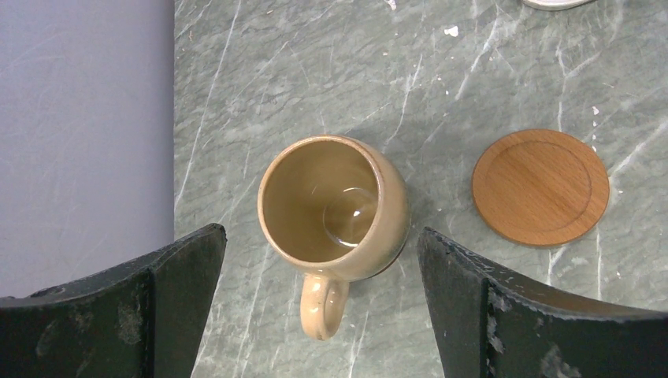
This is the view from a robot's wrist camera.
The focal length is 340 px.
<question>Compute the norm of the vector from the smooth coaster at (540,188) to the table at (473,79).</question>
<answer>~11.0 cm</answer>
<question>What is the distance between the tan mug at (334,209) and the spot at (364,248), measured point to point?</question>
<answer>~9.5 cm</answer>
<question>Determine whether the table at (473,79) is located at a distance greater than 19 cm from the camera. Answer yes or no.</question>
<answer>yes</answer>
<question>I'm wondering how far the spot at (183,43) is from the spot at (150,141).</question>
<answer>~13.8 cm</answer>
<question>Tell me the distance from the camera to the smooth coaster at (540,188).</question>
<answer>~25.0 cm</answer>
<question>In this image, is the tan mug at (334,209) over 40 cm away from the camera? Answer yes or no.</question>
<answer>no</answer>
